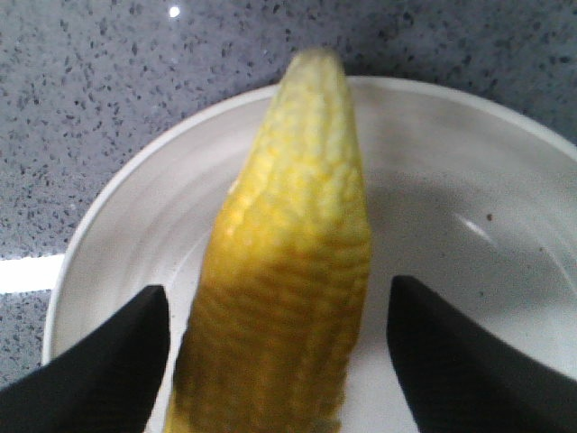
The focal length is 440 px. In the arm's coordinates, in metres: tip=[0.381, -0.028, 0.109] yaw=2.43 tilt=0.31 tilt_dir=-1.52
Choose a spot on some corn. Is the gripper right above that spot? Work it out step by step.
Corn: at (269, 340)
Going straight down, the gripper lands at: (279, 306)
Gap right in the image ≈ 0.002 m
Gap up in the image ≈ 0.001 m
Image right, in the arm's axes = (cos(yaw), sin(yaw)) = (cos(2.43), sin(2.43)) = (-0.757, 0.653)
Image up, in the arm's axes = (-sin(yaw), cos(yaw)) = (-0.653, -0.757)
Move = gap right × image right + gap up × image up = 0.002 × (-0.757, 0.653) + 0.001 × (-0.653, -0.757) = (-0.002, 0.001) m
New position = tip + move = (0.381, -0.028) + (-0.002, 0.001) = (0.379, -0.027) m
Distance to move = √((-0.002)² + 0.001²) = 0.002 m
Lined up (within 0.02 m)? 0.002 < 0.02, so yes
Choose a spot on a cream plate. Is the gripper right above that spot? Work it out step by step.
Cream plate: at (471, 184)
Going straight down, the gripper lands at: (279, 306)
Gap right in the image ≈ 0.051 m
Gap up in the image ≈ 0.032 m
Image right, in the arm's axes = (cos(yaw), sin(yaw)) = (cos(2.43), sin(2.43)) = (-0.757, 0.653)
Image up, in the arm's axes = (-sin(yaw), cos(yaw)) = (-0.653, -0.757)
Move = gap right × image right + gap up × image up = 0.051 × (-0.757, 0.653) + 0.032 × (-0.653, -0.757) = (-0.060, 0.009) m
New position = tip + move = (0.381, -0.028) + (-0.060, 0.009) = (0.321, -0.019) m
Distance to move = √((-0.060)² + 0.009²) = 0.061 m
Lined up (within 0.02 m)? 0.061 ≥ 0.02, so no
